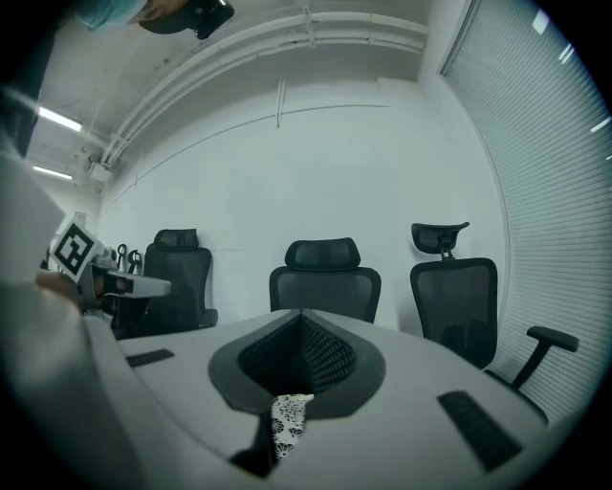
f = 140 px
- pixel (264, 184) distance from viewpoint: 889 mm.
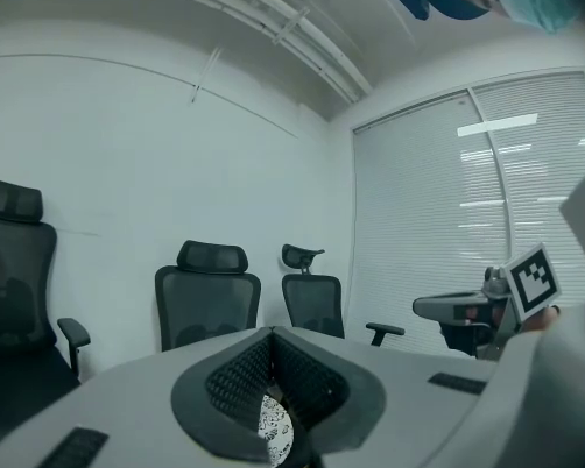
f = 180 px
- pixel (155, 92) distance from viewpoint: 696 mm.
